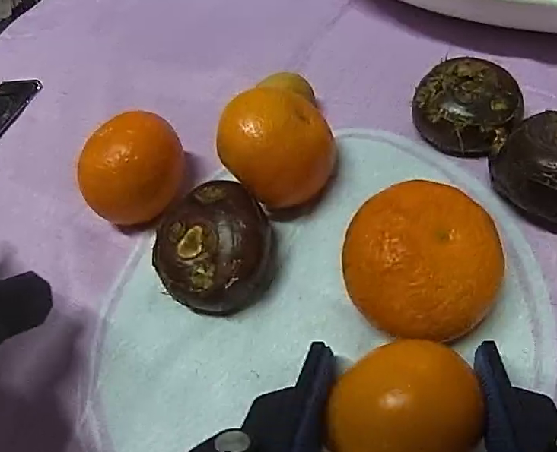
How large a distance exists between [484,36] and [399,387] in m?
0.183

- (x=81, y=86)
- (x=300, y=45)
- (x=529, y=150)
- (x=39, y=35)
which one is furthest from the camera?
(x=39, y=35)

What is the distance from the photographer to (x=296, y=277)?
152 millimetres

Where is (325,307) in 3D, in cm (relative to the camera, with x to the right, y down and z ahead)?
(1.4, 2.5, 14.2)

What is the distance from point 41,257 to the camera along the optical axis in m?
0.200

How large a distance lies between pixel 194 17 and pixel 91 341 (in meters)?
0.218

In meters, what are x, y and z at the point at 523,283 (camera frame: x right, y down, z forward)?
(0.073, 0.018, 0.126)

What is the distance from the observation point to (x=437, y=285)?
106 millimetres

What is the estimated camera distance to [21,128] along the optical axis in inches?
11.14

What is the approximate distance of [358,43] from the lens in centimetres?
21.9

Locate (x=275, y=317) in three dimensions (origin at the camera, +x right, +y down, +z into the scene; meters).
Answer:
(-0.002, 0.028, 0.146)

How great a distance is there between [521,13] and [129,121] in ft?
0.543

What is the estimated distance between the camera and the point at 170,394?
0.141m

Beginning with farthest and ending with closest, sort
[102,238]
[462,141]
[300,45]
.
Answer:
[300,45]
[102,238]
[462,141]

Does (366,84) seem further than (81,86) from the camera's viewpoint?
No

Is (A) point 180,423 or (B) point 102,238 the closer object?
(A) point 180,423

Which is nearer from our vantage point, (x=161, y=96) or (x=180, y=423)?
(x=180, y=423)

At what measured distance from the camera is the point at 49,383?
0.158 metres

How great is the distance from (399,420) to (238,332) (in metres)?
0.070

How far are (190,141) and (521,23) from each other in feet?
0.516

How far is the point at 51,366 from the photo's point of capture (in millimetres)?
162

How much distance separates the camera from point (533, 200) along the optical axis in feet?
0.413

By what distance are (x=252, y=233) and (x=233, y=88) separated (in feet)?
0.354
